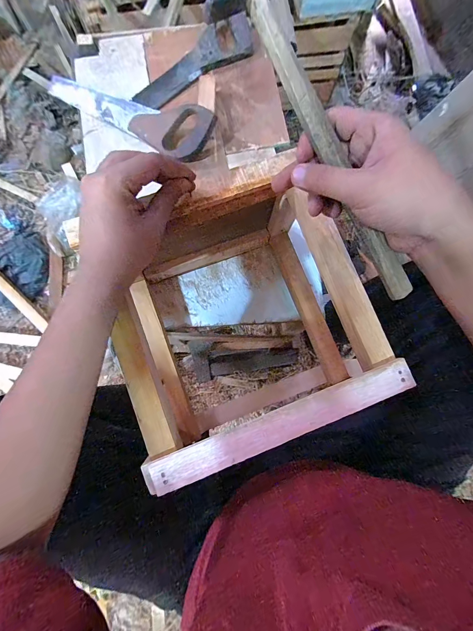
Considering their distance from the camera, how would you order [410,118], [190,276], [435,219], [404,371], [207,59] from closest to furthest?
[435,219], [404,371], [190,276], [207,59], [410,118]

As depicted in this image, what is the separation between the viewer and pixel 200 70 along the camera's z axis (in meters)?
0.571

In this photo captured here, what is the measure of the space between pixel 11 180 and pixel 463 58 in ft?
5.245

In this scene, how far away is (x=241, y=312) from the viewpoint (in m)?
0.499

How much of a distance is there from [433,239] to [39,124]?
129.3 cm

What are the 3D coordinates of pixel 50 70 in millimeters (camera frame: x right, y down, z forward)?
(-663, -875, 1035)

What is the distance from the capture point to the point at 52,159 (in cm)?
98.4

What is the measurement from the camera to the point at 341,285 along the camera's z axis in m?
0.322

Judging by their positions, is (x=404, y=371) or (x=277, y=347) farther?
(x=277, y=347)

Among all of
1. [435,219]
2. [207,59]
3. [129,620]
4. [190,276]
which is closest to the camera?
[435,219]

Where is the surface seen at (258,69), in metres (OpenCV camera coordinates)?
(0.045, -0.504, 0.595)

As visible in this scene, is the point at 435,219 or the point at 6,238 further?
the point at 6,238

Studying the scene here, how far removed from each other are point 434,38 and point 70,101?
4.253 feet

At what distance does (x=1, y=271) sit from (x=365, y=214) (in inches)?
38.71

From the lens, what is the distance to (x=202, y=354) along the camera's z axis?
777 mm

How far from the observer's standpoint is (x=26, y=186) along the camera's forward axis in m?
0.968

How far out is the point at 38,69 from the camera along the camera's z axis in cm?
104.6

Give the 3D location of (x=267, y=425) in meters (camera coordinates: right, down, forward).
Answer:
(0.031, 0.109, 0.288)

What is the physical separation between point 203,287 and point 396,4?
1276 mm

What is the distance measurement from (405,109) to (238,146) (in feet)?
2.845

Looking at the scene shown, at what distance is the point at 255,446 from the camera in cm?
28.5

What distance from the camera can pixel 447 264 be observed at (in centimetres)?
23.6

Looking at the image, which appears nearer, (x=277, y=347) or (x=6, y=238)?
(x=277, y=347)
